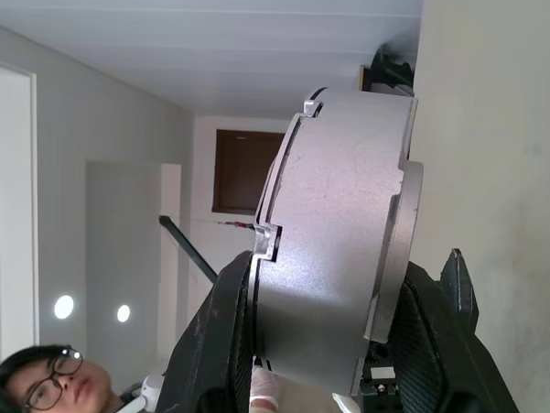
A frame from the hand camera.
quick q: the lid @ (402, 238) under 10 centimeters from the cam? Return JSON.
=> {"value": true}
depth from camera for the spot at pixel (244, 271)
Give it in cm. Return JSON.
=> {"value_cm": 8.1}
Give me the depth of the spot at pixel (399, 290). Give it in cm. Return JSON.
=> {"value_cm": 7.3}
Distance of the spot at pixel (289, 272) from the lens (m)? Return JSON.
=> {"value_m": 0.077}
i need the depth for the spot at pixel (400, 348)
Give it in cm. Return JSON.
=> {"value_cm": 7.8}
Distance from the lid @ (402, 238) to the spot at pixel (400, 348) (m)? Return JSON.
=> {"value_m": 0.025}
